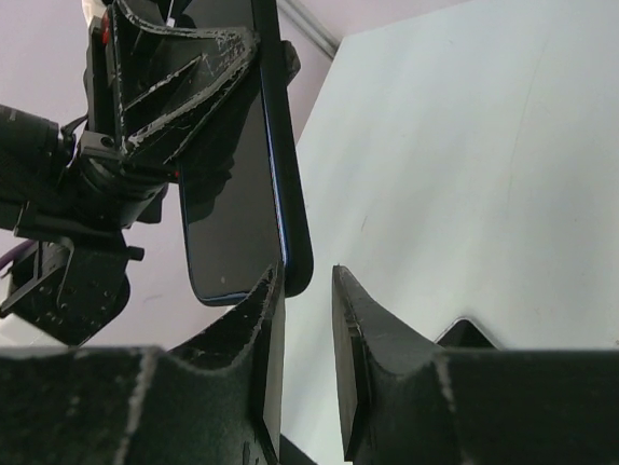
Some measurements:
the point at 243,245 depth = 6.6in
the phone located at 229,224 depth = 6.9in
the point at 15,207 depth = 10.0in
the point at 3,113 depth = 9.6in
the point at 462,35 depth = 24.2in
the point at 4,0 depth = 21.5in
